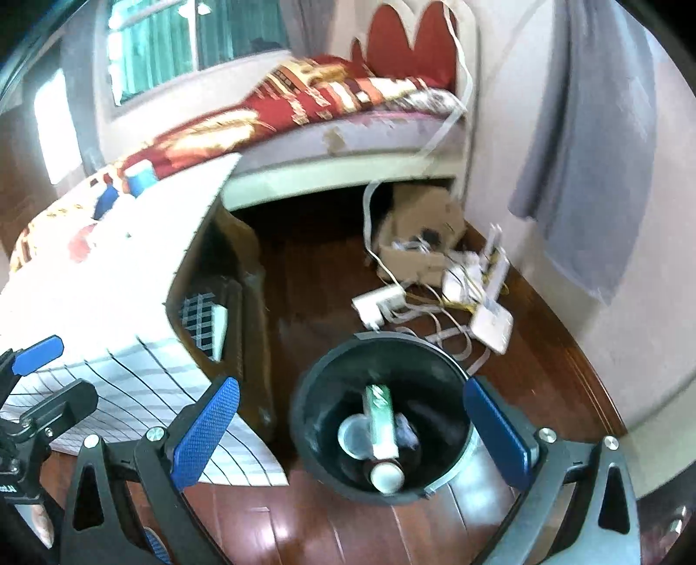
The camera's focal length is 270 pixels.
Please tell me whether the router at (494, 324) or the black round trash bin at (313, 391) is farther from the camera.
The router.
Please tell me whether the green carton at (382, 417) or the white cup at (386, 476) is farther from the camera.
The green carton.
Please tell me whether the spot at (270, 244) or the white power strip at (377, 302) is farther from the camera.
The spot at (270, 244).
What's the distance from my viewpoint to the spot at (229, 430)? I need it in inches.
About 12.8 in.
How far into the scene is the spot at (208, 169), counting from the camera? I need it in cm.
About 47.0 cm.
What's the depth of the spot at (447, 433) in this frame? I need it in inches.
About 15.1 in.
